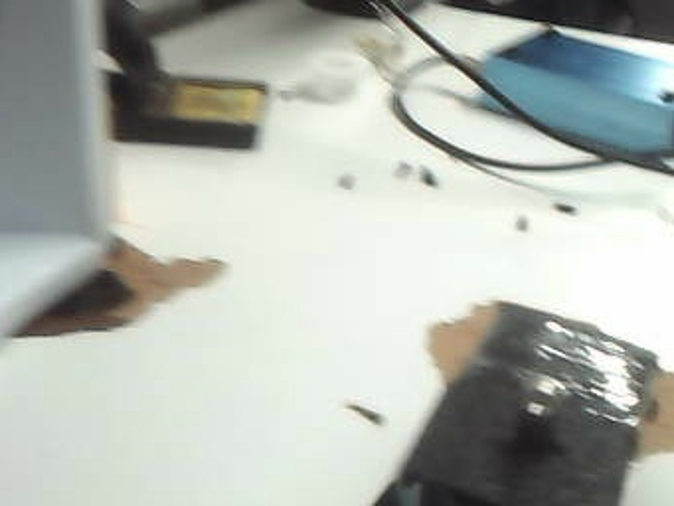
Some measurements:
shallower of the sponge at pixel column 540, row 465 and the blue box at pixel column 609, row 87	The sponge.
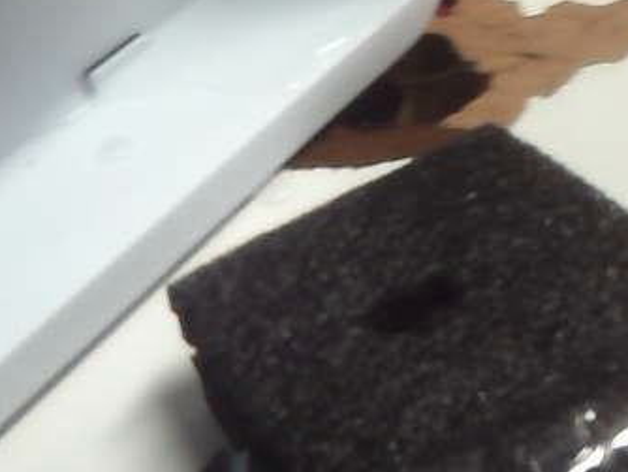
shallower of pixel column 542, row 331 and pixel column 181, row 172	Pixel column 542, row 331.
